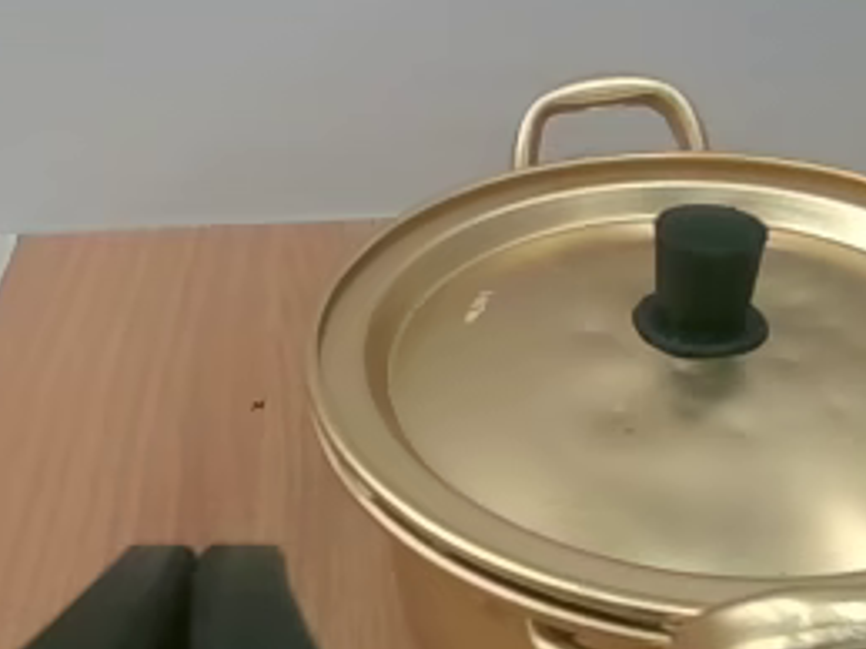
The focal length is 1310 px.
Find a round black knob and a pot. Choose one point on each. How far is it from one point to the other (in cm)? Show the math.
Round black knob: pixel (700, 312), depth: about 26.5 cm
Pot: pixel (730, 446), depth: about 24.4 cm
Difference across the image: about 2.4 cm
Depth difference = 26.5 - 24.4 = 2.1 cm
Distance = sqrt(difference across the image^2 + depth difference^2) = sqrt(2.4^2 + 2.1^2) = 3.2 cm
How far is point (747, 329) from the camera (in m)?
0.269
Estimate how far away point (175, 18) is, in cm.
45.2
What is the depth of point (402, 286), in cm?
31.0
